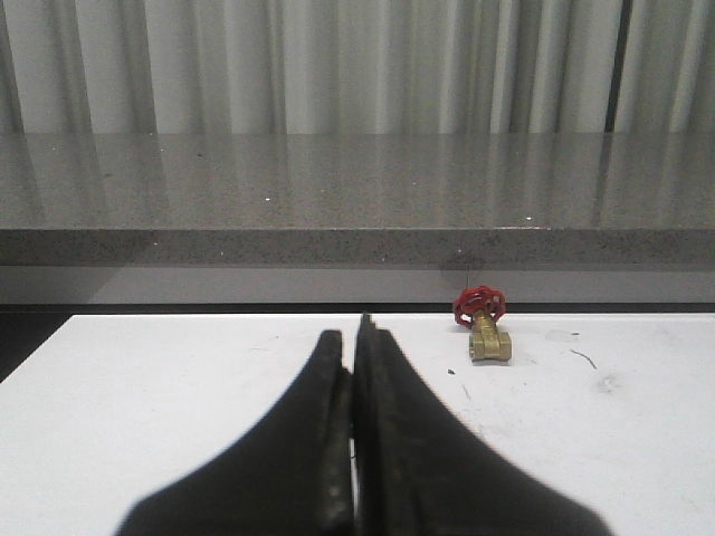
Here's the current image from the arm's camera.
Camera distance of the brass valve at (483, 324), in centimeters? ~50.5cm
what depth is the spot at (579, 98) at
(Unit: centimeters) ~114.1cm
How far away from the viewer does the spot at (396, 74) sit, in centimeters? ~107.4cm
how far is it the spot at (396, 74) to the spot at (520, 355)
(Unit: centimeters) ~72.1cm
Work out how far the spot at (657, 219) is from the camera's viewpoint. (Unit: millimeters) ~573mm
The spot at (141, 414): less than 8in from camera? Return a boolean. false
